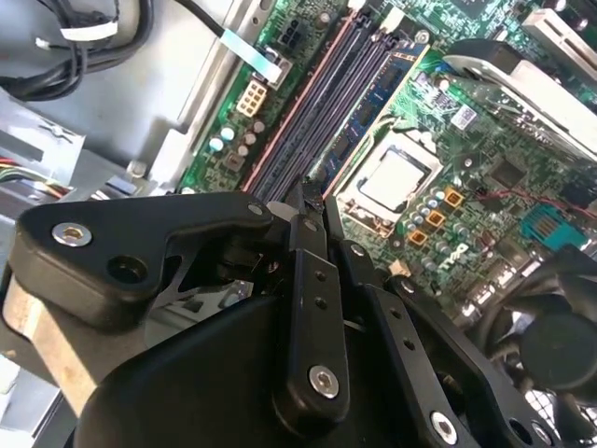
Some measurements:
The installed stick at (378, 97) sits 6 inches from the camera.
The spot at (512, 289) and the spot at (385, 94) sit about 6 inches from each other.
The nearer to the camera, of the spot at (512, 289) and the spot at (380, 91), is the spot at (380, 91).
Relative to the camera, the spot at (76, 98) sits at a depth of 9 inches.
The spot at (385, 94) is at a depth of 6 inches.
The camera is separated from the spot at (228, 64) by 9 inches.
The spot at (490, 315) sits 10 inches from the camera.
